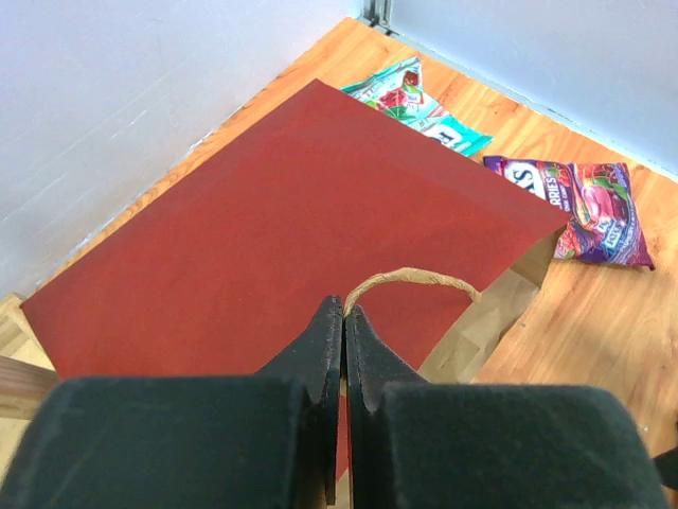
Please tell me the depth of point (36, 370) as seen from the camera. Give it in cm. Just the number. 29.4
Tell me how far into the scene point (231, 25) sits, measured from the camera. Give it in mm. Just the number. 446
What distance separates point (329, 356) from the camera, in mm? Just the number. 93
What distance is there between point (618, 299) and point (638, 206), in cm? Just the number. 12.7
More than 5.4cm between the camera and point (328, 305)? yep
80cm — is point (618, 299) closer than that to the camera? yep
